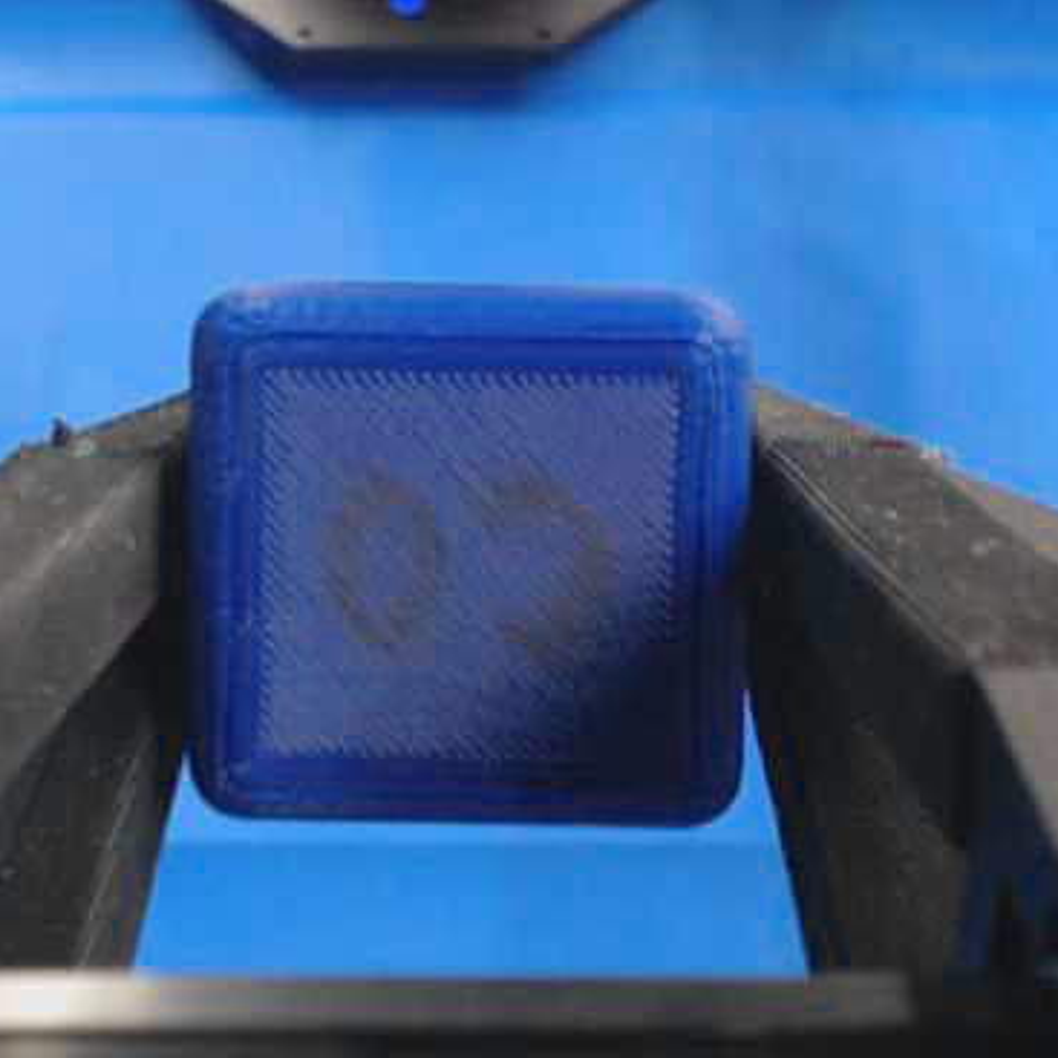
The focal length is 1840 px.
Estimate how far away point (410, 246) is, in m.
0.56
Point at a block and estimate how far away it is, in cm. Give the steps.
Pixel: (468, 554)
Opposite edges: (189, 549), (740, 558)
Span in the image = sqrt((740 - 189)^2 + (558 - 549)^2) = 551 px
Real span ≈ 4.1 cm
Depth = focal length * real span / span in the image = 1840 * 4.1 / 551 = 13.7 cm
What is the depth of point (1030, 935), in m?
0.09
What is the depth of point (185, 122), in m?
0.60
